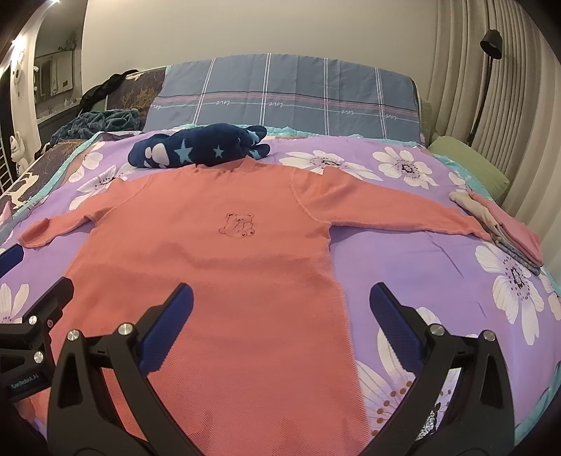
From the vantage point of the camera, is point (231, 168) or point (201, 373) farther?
point (231, 168)

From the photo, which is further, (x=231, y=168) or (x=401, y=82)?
(x=401, y=82)

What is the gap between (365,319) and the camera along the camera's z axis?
0.637 ft

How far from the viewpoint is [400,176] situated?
565 millimetres

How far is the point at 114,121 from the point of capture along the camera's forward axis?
2.587 feet

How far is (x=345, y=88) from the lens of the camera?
94.6cm

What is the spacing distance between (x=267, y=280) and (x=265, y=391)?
0.386 feet

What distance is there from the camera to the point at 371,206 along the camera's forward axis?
331 millimetres

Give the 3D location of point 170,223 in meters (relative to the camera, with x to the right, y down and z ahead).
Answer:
(-0.161, 0.001, 0.289)

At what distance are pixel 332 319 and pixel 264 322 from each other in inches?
2.63

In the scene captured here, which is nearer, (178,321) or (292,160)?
(178,321)

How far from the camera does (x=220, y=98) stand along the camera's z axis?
2.910ft

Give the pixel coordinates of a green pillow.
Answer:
[470,164]

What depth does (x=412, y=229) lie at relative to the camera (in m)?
0.291

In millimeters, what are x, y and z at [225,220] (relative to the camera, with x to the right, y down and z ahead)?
(-79, -3, 306)

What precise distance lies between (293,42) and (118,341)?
1404 mm

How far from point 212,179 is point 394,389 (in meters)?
0.417

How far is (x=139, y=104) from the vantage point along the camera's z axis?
916 millimetres
